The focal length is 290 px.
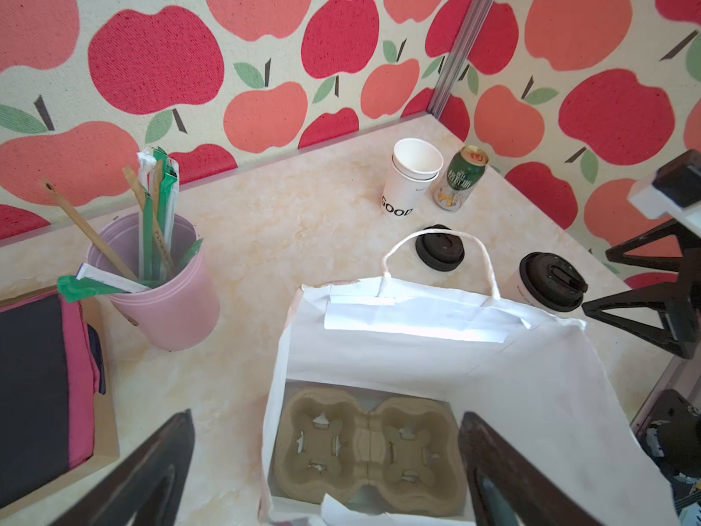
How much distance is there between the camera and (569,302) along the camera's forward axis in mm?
435

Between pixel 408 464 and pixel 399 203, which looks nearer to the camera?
pixel 408 464

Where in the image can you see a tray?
(106, 437)

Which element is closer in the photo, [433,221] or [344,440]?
[344,440]

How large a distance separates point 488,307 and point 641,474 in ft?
0.368

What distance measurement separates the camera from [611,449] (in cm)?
20.3

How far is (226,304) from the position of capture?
0.441 meters

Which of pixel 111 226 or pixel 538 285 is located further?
pixel 538 285

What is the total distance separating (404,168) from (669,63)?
47.7cm

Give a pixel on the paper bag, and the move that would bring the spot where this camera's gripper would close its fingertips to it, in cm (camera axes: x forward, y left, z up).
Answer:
(435, 360), offset (20.7, -9.1, -4.1)

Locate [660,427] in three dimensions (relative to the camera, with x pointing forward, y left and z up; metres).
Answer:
(0.473, -0.444, -0.221)

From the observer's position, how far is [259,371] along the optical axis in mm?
404

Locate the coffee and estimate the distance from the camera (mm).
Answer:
(551, 281), 439 mm

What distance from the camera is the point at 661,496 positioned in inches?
6.93

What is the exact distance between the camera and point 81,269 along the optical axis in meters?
0.210

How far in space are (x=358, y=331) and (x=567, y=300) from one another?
1.114 ft

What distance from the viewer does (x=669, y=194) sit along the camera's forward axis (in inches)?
10.77

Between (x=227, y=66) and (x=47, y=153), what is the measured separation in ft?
0.979

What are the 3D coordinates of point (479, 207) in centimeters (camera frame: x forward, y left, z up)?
(68.6, -28.5, 11.8)

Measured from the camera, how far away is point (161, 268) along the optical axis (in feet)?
1.051
